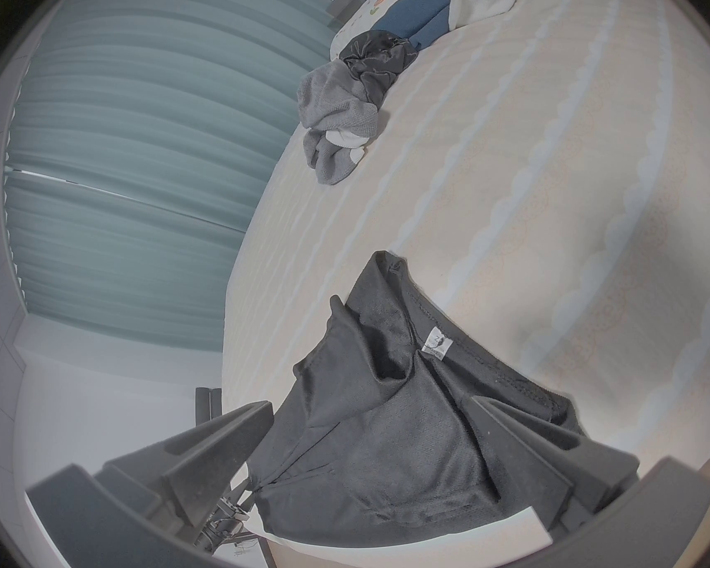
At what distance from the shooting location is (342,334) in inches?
8.71

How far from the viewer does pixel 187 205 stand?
4.125ft

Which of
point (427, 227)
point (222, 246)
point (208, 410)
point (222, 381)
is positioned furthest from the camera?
point (208, 410)

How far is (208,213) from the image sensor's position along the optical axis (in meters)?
1.359

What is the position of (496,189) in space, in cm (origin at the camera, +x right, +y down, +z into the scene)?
(11.0, -7.5, 14.1)

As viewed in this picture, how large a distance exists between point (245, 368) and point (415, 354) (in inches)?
23.53

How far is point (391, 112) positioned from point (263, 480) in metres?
0.715

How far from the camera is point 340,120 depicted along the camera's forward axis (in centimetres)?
28.3

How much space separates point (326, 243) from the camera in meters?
0.332

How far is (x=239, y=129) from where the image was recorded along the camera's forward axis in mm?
1096

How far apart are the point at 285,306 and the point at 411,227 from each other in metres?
0.298

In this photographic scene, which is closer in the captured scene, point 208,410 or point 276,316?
point 276,316

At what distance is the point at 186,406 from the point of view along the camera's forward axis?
181.5cm

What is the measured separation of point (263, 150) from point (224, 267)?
98.8 cm

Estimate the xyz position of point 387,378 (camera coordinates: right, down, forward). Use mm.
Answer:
(26, 77, 163)

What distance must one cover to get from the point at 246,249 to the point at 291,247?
0.730 meters

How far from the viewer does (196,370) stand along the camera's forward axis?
1967 millimetres

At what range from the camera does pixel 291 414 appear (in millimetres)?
277

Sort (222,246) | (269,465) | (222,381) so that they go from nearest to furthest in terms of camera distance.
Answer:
(269,465)
(222,381)
(222,246)

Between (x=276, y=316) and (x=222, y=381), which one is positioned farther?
(x=222, y=381)

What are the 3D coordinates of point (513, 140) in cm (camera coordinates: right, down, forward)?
(12.9, -12.1, 13.2)

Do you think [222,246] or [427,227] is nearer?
[427,227]

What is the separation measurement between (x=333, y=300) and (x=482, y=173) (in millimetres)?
196
